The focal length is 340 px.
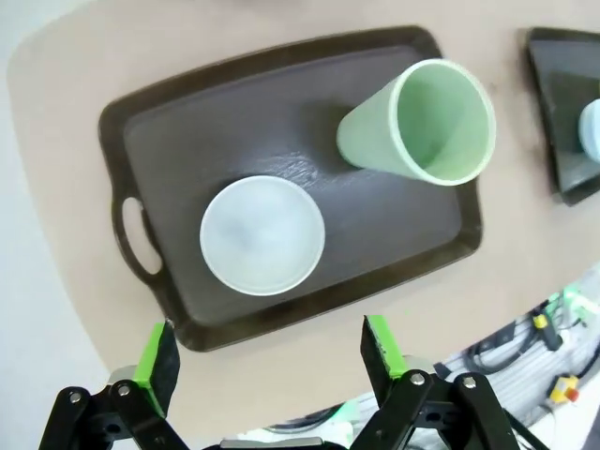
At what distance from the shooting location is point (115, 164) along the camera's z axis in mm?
318

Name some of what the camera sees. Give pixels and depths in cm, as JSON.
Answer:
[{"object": "white bowl", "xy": [262, 234], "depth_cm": 36.0}]

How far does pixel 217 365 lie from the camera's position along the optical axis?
1.293 feet

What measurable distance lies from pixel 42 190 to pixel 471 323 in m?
0.598

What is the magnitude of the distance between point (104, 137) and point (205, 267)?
0.587ft

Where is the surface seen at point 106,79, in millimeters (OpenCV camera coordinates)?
(-208, -170, 314)

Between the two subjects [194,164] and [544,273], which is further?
[544,273]

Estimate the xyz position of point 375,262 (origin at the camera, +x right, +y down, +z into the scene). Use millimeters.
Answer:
(97, 37, 393)

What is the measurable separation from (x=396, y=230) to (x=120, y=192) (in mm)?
311

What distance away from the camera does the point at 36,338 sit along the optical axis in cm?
46.4

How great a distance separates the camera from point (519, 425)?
521 mm

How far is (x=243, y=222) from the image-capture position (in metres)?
0.355

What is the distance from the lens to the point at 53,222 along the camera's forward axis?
333 mm

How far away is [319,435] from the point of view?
527 millimetres

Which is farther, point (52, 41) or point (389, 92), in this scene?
point (52, 41)

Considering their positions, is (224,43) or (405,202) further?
(405,202)

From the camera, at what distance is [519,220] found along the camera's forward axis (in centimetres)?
42.4

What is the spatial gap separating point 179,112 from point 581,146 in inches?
24.52
